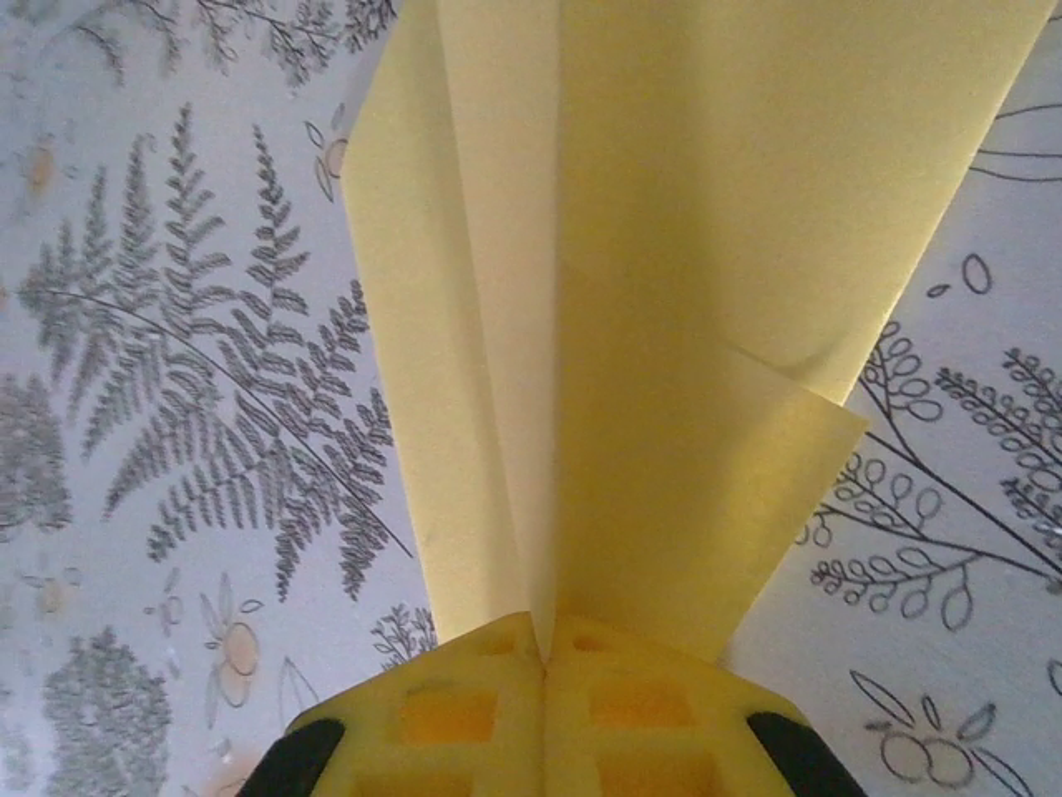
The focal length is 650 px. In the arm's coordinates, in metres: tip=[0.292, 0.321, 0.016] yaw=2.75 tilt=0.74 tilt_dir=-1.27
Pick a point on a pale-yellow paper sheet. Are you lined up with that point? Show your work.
Pale-yellow paper sheet: pixel (699, 455)
Where the gripper would land, going straight down: (554, 640)
Gap right in the picture ≈ 0.024 m
Gap up in the picture ≈ 0.026 m
Picture right, in the arm's axes = (cos(yaw), sin(yaw)) = (cos(2.75), sin(2.75)) = (-0.924, 0.382)
Picture up, in the arm's axes = (-sin(yaw), cos(yaw)) = (-0.382, -0.924)
Move = gap right · picture right + gap up · picture up = 0.024 · (-0.924, 0.382) + 0.026 · (-0.382, -0.924) = (-0.032, -0.015) m
New position = tip + move = (0.292, 0.321) + (-0.032, -0.015) = (0.260, 0.306) m
Length of the move = √((-0.032)² + (-0.015)²) = 0.035 m
Lined up (within 0.02 m)? 0.035 ≥ 0.02, so no
